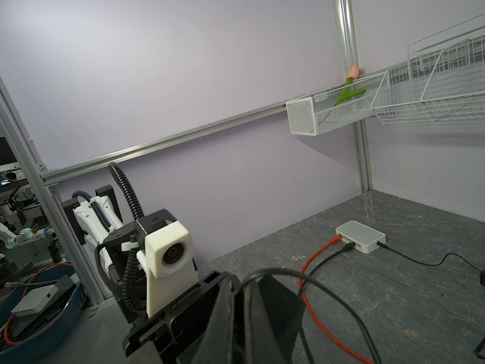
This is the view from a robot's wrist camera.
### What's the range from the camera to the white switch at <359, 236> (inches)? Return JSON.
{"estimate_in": 21.8}

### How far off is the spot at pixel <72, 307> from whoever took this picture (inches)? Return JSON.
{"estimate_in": 22.0}

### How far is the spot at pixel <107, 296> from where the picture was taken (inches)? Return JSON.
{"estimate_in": 25.5}

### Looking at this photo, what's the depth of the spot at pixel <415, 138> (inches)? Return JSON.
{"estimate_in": 24.8}

